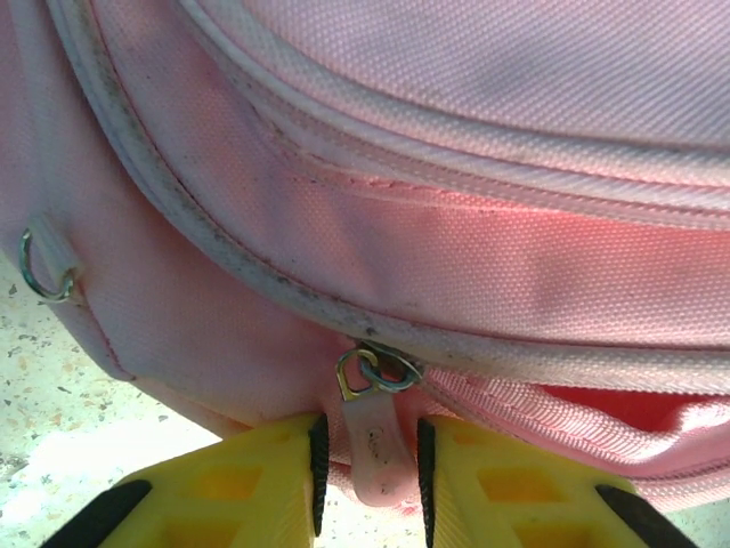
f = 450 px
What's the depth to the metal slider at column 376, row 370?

Approximately 8.1 centimeters

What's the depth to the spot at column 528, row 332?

Approximately 6.9 centimeters

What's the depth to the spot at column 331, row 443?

Approximately 9.2 centimeters

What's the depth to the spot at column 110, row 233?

Approximately 8.3 centimeters

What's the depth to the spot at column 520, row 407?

Approximately 8.0 centimeters

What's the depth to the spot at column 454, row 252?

Approximately 7.0 centimeters

